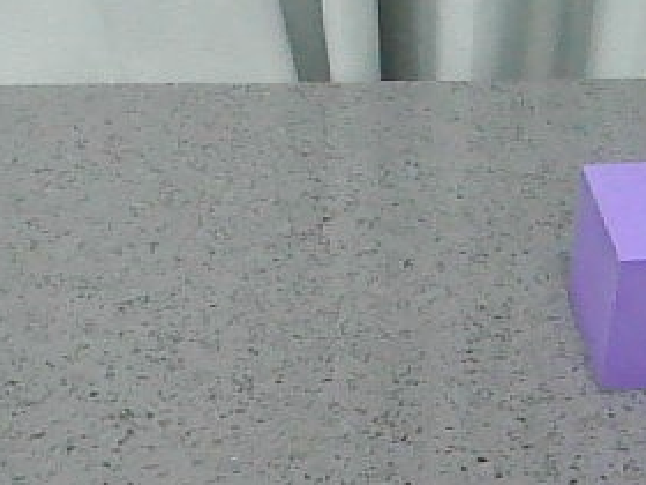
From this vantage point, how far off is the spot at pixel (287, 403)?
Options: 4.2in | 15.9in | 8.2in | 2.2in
15.9in
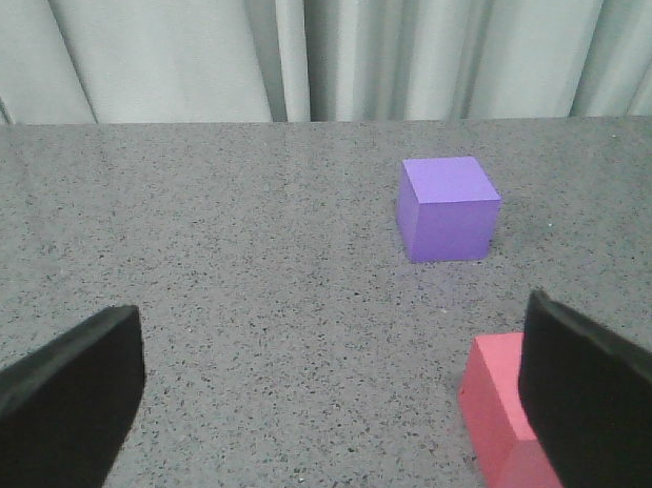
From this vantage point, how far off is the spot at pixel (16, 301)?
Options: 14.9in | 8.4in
14.9in
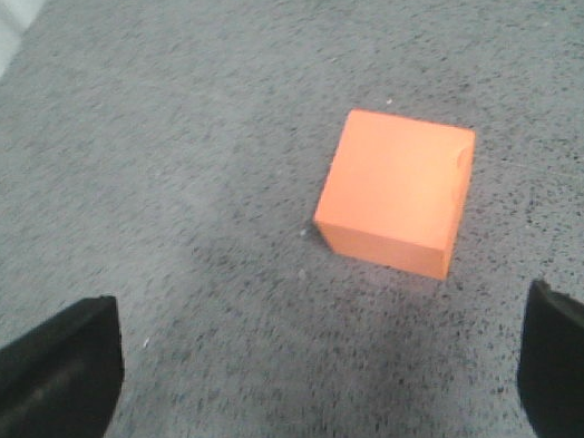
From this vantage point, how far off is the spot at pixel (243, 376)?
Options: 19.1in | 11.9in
11.9in
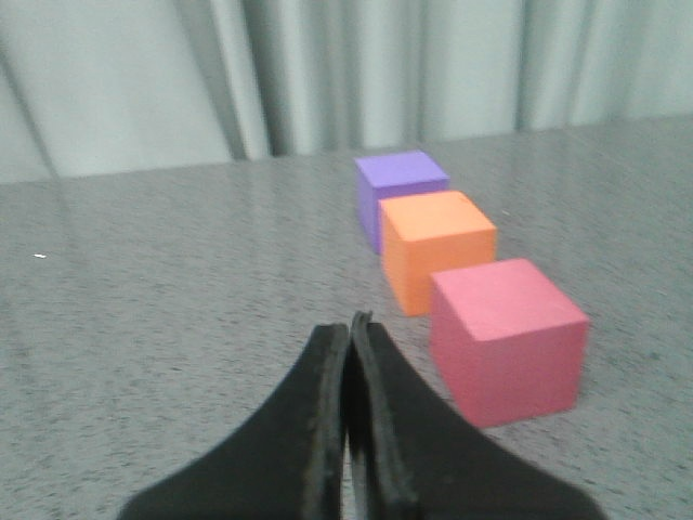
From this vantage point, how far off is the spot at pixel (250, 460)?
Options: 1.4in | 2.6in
2.6in
